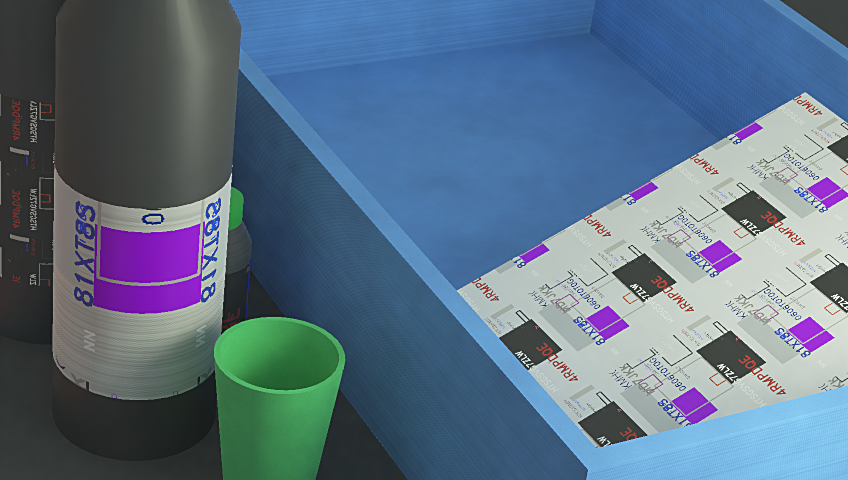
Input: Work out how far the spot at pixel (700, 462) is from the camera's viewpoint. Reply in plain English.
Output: The spot at pixel (700, 462) has a depth from the camera of 867 millimetres.
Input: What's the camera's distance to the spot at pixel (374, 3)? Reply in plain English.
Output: Along the camera's viewing axis, the spot at pixel (374, 3) is 1381 millimetres out.
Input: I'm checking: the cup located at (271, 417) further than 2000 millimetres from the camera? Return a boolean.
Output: false
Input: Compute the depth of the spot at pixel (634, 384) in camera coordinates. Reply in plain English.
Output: The depth of the spot at pixel (634, 384) is 1007 millimetres.
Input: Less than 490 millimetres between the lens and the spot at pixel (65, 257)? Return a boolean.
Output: false
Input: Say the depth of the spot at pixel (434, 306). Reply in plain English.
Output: The spot at pixel (434, 306) appears at a camera distance of 941 millimetres.
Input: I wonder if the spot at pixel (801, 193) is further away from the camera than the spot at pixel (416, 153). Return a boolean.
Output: false
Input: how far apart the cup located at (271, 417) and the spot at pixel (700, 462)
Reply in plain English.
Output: Measured in 3D, the distance from the cup located at (271, 417) to the spot at pixel (700, 462) is 208 millimetres.
